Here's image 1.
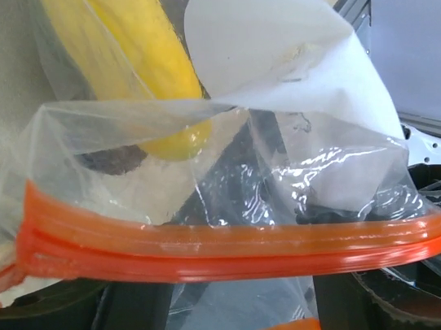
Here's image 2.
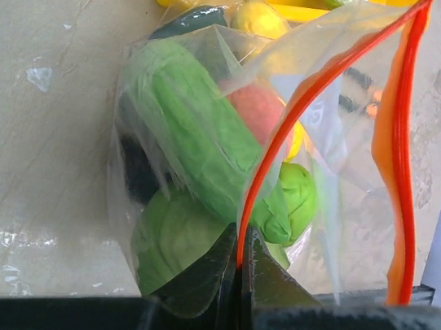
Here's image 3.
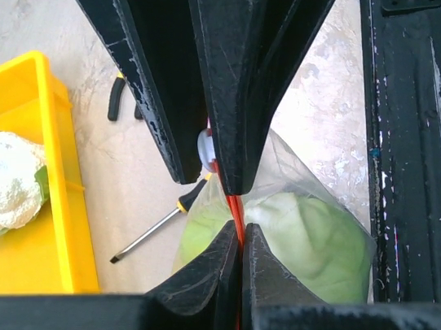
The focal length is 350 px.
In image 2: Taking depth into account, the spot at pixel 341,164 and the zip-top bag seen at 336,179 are 2.2 centimetres apart.
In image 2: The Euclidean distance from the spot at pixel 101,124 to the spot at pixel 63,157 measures 3.8 centimetres.
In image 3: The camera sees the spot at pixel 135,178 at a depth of 43.4 centimetres.
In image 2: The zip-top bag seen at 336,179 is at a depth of 47.7 centimetres.
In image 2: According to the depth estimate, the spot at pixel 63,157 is 28.2 centimetres from the camera.
